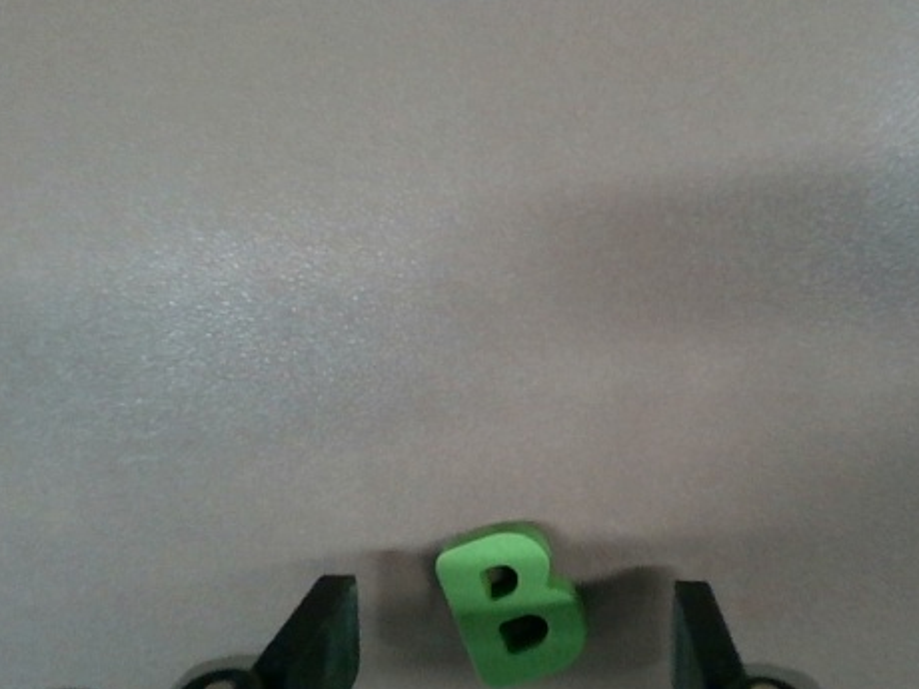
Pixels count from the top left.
- Which side of the fingers is the small green letter @ x=522, y=624 on, and how far over? (in centimeters)
- Right 0.2 centimetres.
